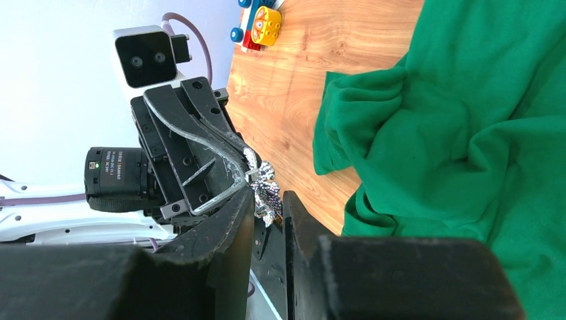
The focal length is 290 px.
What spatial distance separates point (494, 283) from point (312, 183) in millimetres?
384

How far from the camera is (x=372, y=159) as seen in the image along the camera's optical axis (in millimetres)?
180

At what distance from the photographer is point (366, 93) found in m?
0.223

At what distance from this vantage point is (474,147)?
204 millimetres

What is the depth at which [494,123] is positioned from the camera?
0.208 meters

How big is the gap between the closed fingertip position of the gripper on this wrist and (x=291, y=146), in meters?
0.323

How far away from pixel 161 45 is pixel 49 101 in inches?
22.24

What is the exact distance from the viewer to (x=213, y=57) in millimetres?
744

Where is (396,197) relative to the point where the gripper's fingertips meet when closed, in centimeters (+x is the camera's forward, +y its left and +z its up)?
(3.4, -8.0, -0.7)

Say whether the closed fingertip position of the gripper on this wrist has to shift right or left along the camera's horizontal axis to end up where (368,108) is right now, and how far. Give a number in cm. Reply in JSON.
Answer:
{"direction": "right", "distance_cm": 6.9}

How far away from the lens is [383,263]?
3.2 cm

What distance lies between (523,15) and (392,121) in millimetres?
116

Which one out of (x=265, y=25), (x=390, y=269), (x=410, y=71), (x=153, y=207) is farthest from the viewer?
(x=265, y=25)

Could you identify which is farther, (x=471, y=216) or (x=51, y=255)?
(x=471, y=216)

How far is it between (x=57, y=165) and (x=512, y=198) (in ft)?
2.731

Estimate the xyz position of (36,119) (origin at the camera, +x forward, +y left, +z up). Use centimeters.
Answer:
(61.9, 53.3, 8.6)

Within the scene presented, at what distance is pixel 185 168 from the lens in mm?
210

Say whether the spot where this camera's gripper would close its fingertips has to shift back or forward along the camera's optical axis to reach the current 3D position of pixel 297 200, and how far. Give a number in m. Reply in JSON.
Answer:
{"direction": "back", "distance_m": 0.029}

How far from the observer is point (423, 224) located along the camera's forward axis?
259mm

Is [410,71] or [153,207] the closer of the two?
[410,71]

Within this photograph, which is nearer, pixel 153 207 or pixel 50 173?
pixel 153 207

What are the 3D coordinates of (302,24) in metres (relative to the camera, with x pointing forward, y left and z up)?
(0.463, -0.036, 0.218)

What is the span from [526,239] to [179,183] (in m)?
0.249

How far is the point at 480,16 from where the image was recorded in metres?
0.223

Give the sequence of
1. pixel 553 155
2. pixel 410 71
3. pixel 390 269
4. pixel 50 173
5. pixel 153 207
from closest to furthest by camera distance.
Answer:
1. pixel 390 269
2. pixel 553 155
3. pixel 410 71
4. pixel 153 207
5. pixel 50 173

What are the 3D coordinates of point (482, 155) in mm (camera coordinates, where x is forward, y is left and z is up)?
(199, -143, 2)

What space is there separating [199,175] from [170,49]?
0.115 meters
